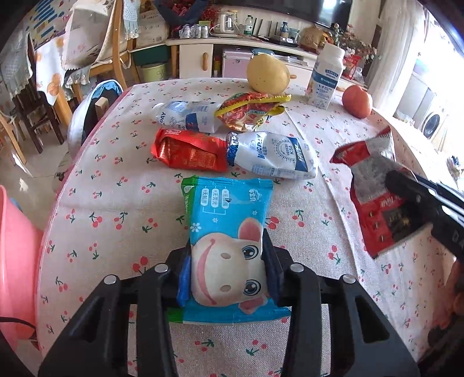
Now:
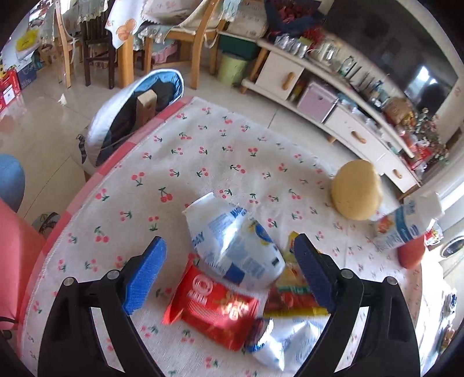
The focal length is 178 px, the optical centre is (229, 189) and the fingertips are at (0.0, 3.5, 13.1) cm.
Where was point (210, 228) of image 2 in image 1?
[166, 108]
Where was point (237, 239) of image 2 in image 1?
[186, 106]
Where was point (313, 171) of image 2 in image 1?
[232, 83]
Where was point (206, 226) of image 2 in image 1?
[164, 108]
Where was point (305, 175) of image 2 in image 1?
[227, 86]
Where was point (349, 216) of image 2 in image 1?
[269, 89]
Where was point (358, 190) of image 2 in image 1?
[261, 68]
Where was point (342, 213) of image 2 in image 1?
[263, 90]
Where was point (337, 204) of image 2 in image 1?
[256, 87]
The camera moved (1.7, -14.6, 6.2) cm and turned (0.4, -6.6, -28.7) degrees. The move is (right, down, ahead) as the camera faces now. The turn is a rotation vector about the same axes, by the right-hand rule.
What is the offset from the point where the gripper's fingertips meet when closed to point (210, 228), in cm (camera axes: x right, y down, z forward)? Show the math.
In image 1: (166, 108)
Lens distortion: too large to triangulate
Estimated depth ≈ 13.6 cm
Right of the camera = (x − centre x) × depth ÷ focal length = (210 − 229) × 13.6 ÷ 178 = -1.5 cm
Down from the camera = (y − centre y) × depth ÷ focal length = (228 − 189) × 13.6 ÷ 178 = 3.0 cm
Offset = (right, down, depth) − fingertips = (-1.5, 3.0, 13.6) − (0.0, 3.5, 13.1) = (-1.5, -0.5, 0.5) cm
Would closing now pinch that exact spot? maybe
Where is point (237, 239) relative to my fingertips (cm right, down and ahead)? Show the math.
In image 1: (186, 106)
Lens distortion: too large to triangulate
Estimated depth ≈ 13.6 cm
Right of the camera ≈ 0.6 cm
Down from the camera ≈ 4.0 cm
Offset = (right, down, depth) − fingertips = (0.6, 4.0, 13.6) − (0.0, 3.5, 13.1) = (0.6, 0.5, 0.5) cm
Would closing now pinch that exact spot? yes
